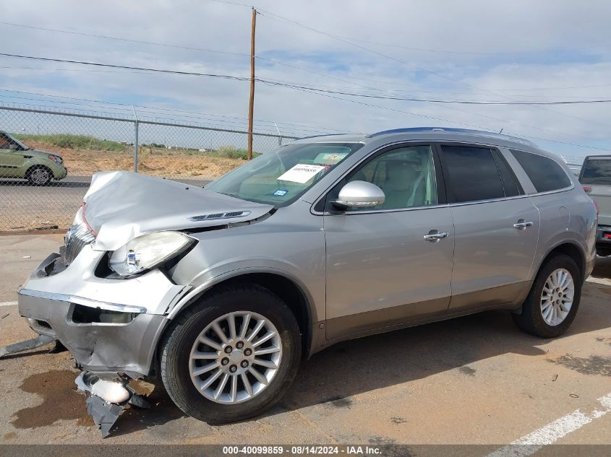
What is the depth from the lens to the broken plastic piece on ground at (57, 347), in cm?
393.8
